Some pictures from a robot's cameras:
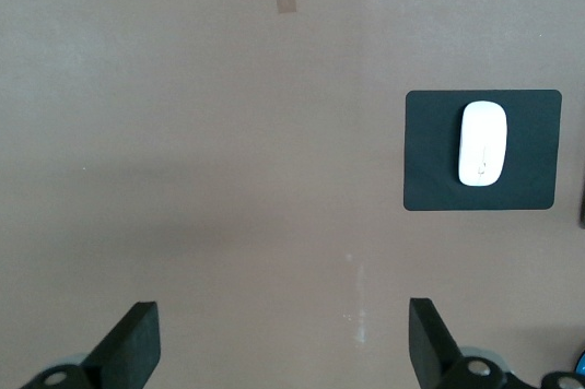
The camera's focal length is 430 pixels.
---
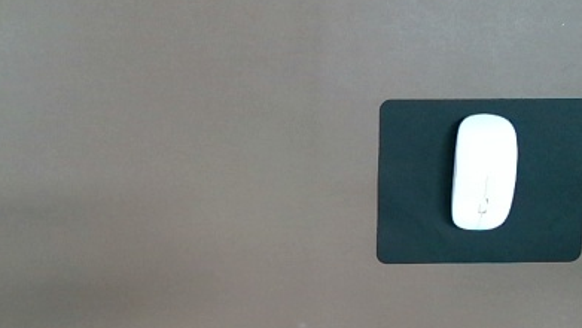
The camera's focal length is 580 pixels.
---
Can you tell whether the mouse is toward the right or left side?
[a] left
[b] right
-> [b]
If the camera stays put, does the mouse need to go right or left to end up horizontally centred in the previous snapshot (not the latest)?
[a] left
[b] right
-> [a]
